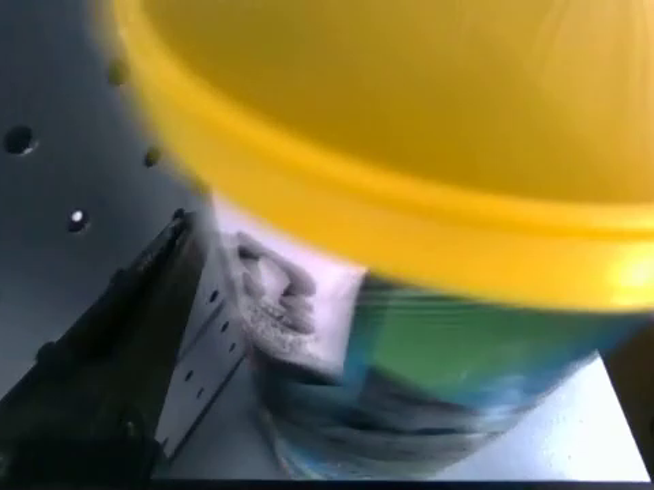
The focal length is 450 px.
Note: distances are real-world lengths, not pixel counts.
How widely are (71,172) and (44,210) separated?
11 mm

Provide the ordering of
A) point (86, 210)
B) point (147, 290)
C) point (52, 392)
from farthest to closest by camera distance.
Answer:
point (86, 210) → point (147, 290) → point (52, 392)

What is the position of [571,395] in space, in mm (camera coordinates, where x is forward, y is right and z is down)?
(217, 124, 76)

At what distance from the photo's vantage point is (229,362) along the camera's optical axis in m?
0.225

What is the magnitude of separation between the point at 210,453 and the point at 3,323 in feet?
0.416

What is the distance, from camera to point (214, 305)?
19.6 centimetres

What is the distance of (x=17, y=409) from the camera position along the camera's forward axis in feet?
0.229

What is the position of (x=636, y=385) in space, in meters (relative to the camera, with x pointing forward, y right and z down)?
(0.088, 0.064, 0.029)

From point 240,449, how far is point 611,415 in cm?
18.4

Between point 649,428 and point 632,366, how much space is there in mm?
12

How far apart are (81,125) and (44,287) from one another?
44mm

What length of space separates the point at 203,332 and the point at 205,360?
1.7cm

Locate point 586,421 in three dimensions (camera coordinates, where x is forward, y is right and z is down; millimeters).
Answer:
(210, 128, 87)

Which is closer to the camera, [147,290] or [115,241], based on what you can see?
[147,290]

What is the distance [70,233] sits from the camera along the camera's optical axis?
119mm

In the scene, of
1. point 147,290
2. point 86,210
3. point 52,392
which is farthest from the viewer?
point 86,210

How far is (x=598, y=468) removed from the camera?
7.78 inches

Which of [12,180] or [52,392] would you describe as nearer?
[52,392]

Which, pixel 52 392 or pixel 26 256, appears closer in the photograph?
pixel 52 392

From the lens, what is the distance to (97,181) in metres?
0.119

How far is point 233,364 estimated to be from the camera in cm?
22.9

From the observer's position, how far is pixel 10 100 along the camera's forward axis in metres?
0.094

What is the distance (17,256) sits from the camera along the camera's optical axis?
110 mm
